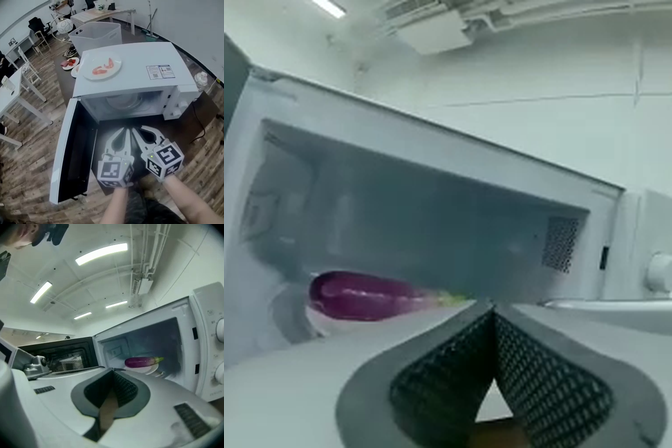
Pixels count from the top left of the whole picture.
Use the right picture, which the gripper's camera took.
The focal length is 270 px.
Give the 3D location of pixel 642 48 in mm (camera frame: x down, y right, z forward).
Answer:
(-1452, 1624, 1613)

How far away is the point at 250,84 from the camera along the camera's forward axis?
14.4cm

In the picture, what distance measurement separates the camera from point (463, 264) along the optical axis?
479mm

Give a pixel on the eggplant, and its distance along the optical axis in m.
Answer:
[364,295], 0.282 m

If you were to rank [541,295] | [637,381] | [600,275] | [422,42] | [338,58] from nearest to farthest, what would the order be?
[637,381]
[600,275]
[541,295]
[422,42]
[338,58]

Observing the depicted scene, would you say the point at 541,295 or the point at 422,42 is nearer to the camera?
the point at 541,295

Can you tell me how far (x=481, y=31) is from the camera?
8.270ft

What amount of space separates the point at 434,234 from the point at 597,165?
72.54 inches

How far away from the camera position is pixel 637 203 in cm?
22.9

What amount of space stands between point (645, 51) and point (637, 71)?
22.7 cm

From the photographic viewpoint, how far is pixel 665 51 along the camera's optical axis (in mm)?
1485

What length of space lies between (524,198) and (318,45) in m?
4.892

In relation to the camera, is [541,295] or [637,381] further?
[541,295]

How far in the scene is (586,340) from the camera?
2.89 inches

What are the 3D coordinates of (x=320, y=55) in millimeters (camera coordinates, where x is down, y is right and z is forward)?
(-2557, -2148, 3730)

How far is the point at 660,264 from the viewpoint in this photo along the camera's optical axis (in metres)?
0.220

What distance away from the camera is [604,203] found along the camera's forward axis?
239 millimetres

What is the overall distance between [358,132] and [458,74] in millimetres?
3259
